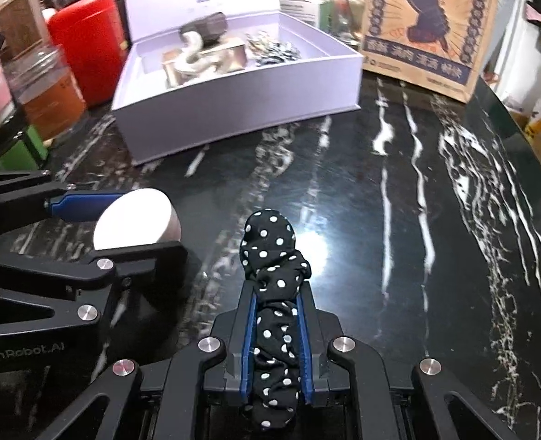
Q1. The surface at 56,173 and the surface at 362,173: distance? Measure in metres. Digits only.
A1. 0.301

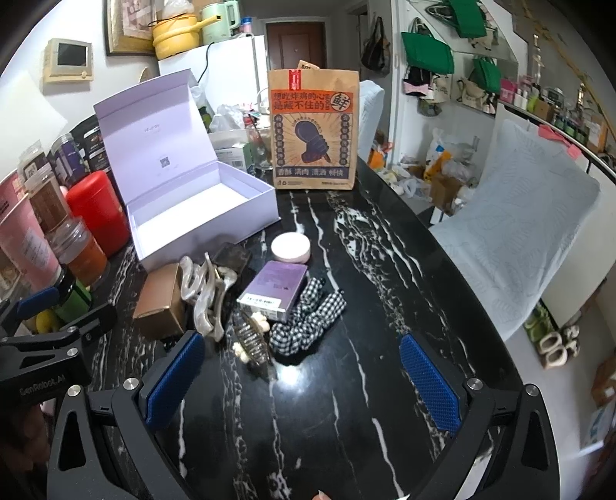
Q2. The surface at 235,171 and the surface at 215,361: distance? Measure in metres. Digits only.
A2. 0.343

